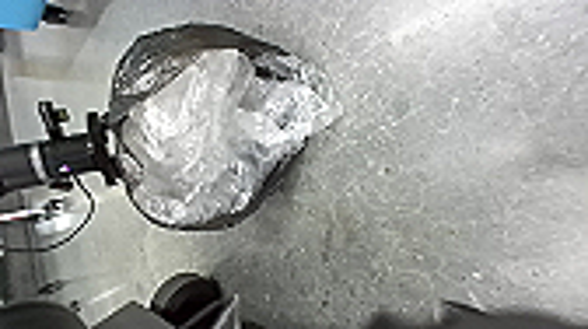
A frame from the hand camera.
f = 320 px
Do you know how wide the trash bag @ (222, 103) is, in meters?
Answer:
It's about 0.244 meters across.
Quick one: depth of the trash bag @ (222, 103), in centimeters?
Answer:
Estimated at 35.2 centimeters.
